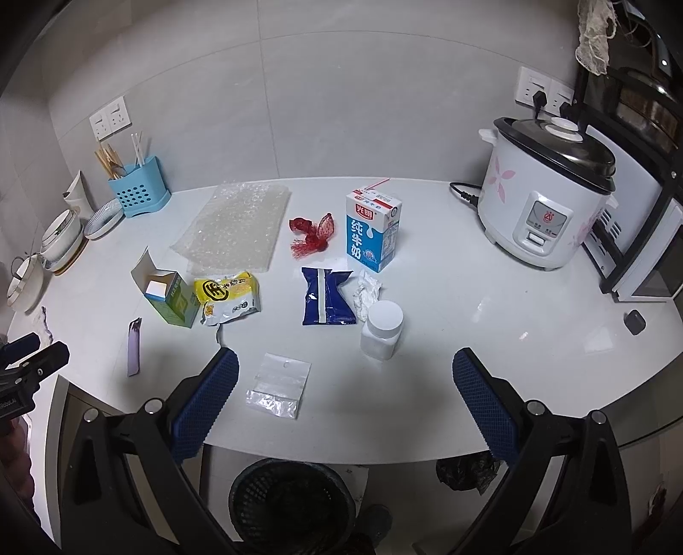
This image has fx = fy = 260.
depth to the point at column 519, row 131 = 11.0 inches
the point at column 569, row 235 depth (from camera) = 11.9 inches
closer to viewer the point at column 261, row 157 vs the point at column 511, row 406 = the point at column 511, row 406
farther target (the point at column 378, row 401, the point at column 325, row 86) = the point at column 325, row 86
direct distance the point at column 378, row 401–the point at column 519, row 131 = 16.3 inches
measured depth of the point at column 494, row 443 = 2.5 inches
